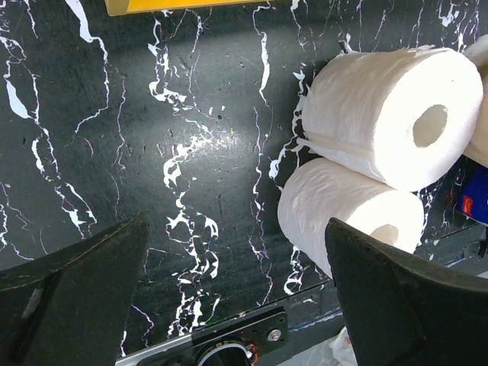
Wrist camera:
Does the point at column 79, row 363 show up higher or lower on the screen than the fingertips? Lower.
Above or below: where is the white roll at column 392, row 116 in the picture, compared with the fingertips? Above.
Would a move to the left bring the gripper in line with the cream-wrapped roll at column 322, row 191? No.
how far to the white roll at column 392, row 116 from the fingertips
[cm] Approx. 14.7 cm.
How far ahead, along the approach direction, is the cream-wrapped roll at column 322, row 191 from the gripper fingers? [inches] Approx. 3.8 in.
